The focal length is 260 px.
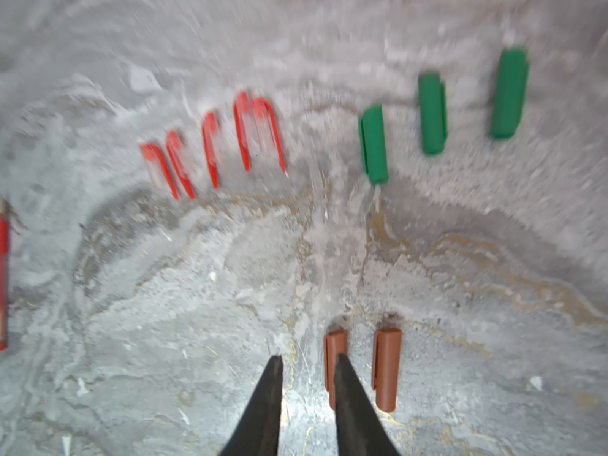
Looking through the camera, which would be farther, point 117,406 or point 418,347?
point 117,406

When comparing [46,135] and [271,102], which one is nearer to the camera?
[271,102]

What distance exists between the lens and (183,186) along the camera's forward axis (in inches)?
7.36

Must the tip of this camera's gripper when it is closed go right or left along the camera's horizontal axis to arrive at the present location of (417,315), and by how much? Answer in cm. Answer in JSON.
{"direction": "right", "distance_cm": 6.6}

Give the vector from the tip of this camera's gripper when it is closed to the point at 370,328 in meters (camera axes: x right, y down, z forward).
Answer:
(0.040, 0.008, 0.060)

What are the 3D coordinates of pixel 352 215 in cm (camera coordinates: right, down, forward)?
(3.0, -0.7, 15.9)

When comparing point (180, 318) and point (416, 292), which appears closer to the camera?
point (416, 292)

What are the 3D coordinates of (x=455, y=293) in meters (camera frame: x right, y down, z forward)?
(0.085, 0.035, 0.142)

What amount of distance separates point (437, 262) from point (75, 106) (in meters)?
0.319

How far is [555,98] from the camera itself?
132mm

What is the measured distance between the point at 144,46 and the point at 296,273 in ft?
0.704

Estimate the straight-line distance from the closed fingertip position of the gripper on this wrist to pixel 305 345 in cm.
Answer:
7.3

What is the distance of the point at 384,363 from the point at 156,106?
0.238m

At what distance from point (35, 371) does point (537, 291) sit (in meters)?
0.389

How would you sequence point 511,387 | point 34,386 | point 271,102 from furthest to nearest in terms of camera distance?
1. point 34,386
2. point 271,102
3. point 511,387

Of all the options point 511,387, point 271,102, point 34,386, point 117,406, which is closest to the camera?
point 511,387

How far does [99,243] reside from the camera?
0.216 m

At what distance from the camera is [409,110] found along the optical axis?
152 mm

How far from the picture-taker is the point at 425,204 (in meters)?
0.148

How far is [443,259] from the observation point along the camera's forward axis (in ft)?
0.474

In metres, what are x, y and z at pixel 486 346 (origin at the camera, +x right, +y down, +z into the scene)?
(0.100, 0.060, 0.138)

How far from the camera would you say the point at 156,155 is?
0.197 metres

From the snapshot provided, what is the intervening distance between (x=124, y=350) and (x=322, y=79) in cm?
24.3

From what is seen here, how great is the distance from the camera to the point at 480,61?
142mm

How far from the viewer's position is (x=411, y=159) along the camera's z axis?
151 millimetres

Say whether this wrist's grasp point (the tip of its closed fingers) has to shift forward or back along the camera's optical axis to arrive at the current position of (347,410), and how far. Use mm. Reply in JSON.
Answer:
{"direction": "back", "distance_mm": 21}

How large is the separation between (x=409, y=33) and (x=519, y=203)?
11.3 cm
